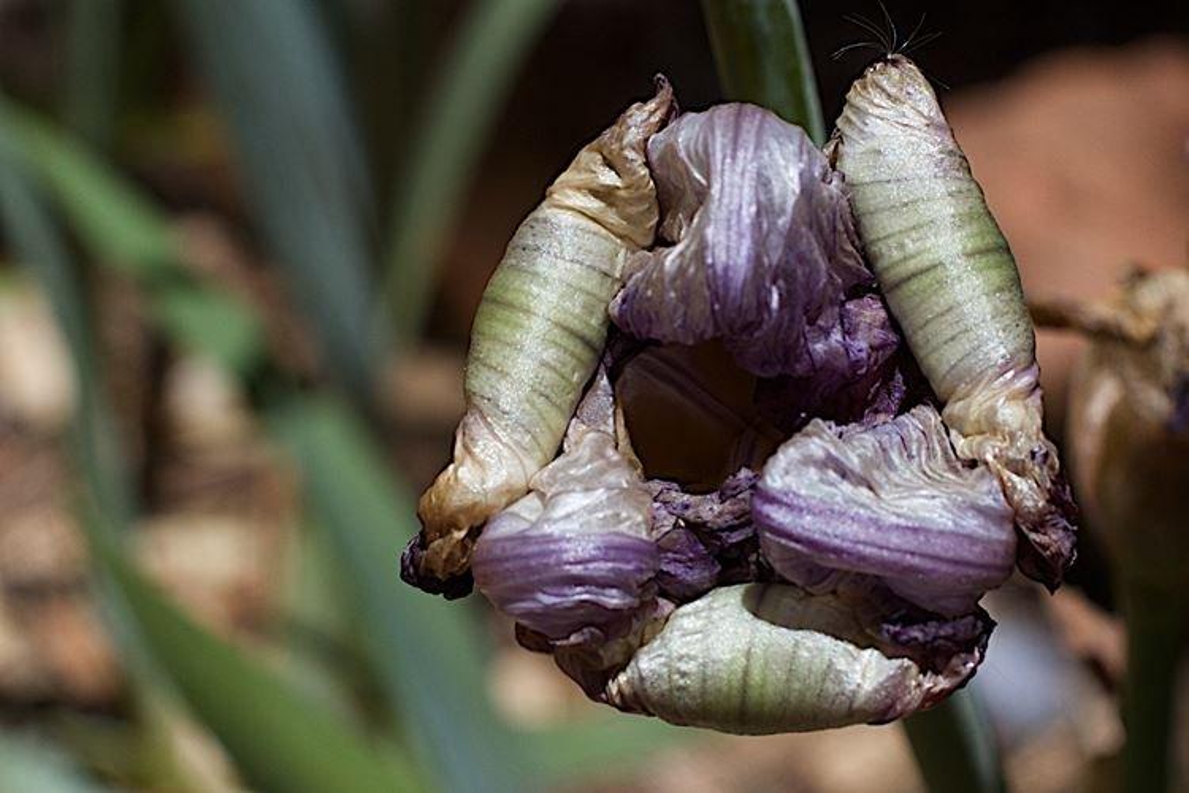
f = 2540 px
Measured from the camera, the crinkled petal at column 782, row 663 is 14.7 centimetres away.
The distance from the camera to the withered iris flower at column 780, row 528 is 14.7 centimetres.
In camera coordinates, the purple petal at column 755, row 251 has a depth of 14.8 centimetres.
